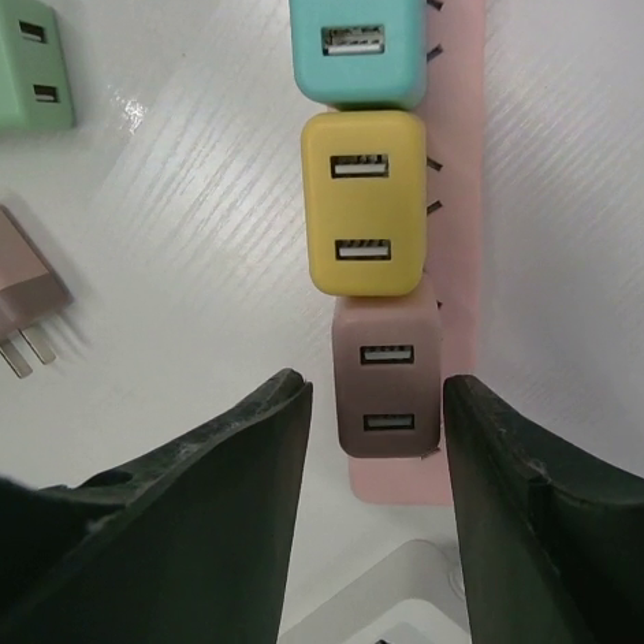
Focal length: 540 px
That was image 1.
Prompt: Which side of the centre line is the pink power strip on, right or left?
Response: right

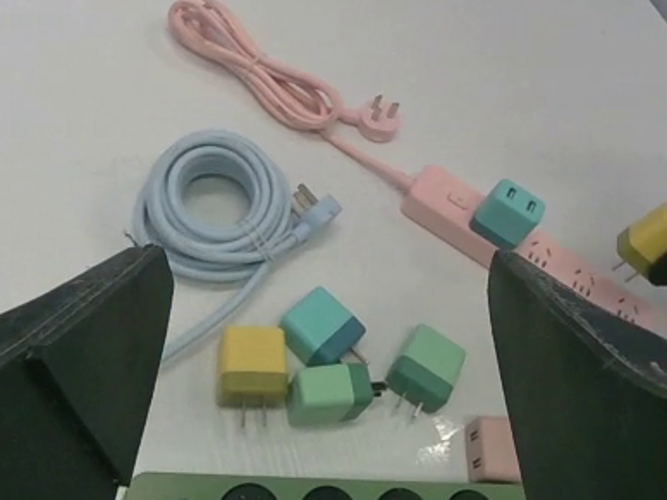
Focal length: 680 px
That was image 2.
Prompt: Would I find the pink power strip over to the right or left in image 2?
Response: right

